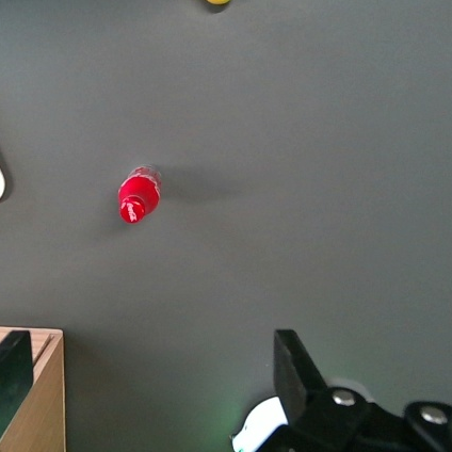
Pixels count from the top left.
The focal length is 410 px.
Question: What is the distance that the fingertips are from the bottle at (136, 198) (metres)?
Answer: 0.315

